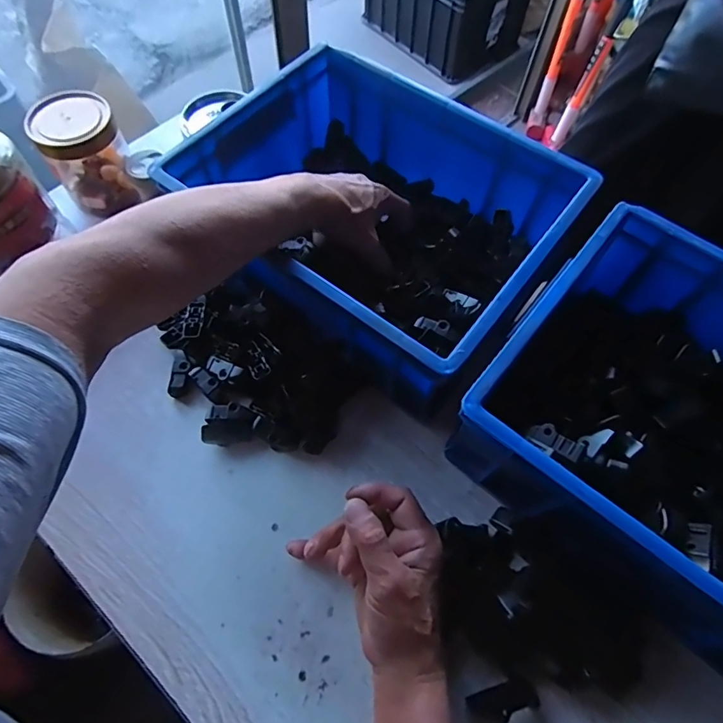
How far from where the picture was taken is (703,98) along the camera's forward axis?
73.5cm

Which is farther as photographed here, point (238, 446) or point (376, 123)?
point (376, 123)

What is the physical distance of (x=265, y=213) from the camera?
0.37m

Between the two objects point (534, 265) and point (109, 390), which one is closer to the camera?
point (534, 265)

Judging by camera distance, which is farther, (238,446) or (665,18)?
(665,18)

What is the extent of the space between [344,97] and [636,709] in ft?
2.12

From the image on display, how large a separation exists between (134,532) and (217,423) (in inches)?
4.56

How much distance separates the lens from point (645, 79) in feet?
2.62

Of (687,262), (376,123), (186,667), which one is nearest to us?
(186,667)

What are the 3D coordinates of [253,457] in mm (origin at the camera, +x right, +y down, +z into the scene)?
(-102, 91, 456)

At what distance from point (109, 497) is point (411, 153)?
48.5cm

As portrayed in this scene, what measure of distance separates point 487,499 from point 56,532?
37.7cm

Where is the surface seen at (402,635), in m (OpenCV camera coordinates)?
(0.028, 0.187, 0.333)

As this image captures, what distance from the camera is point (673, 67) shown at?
2.425 feet

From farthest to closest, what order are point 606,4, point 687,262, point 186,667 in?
point 606,4
point 687,262
point 186,667

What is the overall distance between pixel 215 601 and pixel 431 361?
0.872 feet

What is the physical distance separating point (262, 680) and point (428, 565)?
0.16m

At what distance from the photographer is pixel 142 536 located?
1.387 feet

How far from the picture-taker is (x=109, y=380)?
0.47 metres

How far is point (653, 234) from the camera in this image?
16.92 inches

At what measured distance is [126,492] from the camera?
17.20 inches

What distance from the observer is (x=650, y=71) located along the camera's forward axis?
770 millimetres

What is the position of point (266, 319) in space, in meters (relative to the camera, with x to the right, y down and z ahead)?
(-0.098, -0.043, 0.494)
